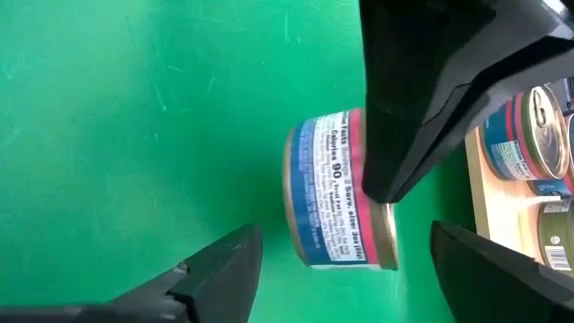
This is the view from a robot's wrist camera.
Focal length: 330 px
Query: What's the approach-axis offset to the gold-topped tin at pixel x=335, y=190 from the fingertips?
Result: Estimated 0.026 meters.
